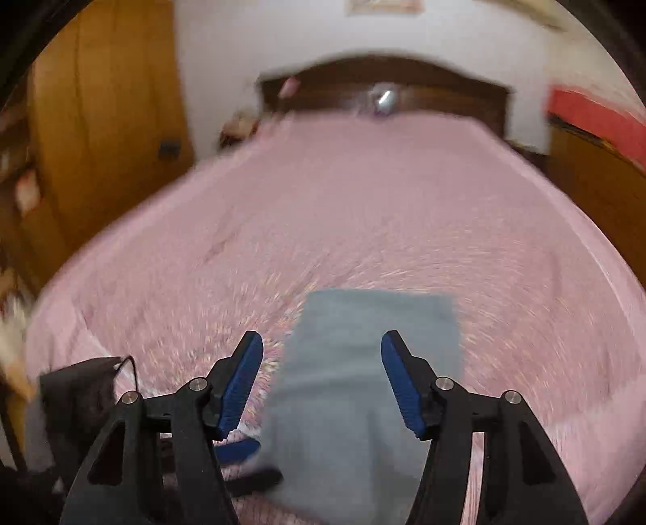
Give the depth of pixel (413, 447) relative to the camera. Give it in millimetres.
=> About 152 mm from the camera.
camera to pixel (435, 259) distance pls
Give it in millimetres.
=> About 360 mm.
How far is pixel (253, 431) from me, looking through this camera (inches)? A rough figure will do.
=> I'd say 7 in.
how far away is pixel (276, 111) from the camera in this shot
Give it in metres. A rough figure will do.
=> Estimated at 1.97 m.
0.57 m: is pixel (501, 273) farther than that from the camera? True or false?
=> False
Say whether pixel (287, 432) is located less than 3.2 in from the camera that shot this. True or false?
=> False
